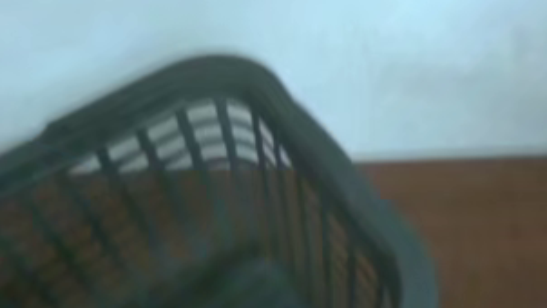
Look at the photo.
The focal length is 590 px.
Measured from the camera, the spot at [294, 269] is 60.8cm away.
In terms of distance to the camera, between the spot at [105, 89] and the spot at [218, 78] the larger belongs to the spot at [105, 89].
The image puts the spot at [87, 234] at a depth of 60.8cm.
